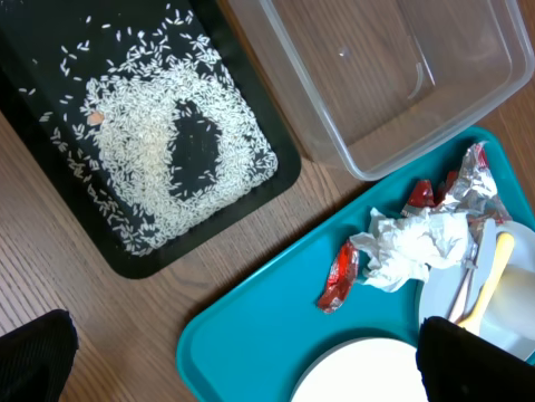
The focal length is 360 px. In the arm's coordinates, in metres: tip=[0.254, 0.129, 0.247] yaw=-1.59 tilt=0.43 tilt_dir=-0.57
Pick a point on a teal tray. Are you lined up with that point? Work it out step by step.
Teal tray: at (254, 340)
Spot straight below the gripper: (184, 212)
Error right in the image ≈ 0.070 m
Error up in the image ≈ -0.133 m
Image right, in the arm's axes = (cos(yaw), sin(yaw)) = (cos(-1.59), sin(-1.59)) = (-0.019, -1.000)
Image up, in the arm's axes = (-sin(yaw), cos(yaw)) = (1.000, -0.019)
Move = error right × image right + error up × image up = 0.070 × (-0.019, -1.000) + (-0.133) × (1.000, -0.019) = (-0.134, -0.067) m
New position = tip + move = (0.254, 0.129) + (-0.134, -0.067) = (0.120, 0.062) m
Distance to move = √((-0.134)² + (-0.067)²) = 0.150 m
Lined up (within 0.02 m)? 0.150 ≥ 0.02, so no
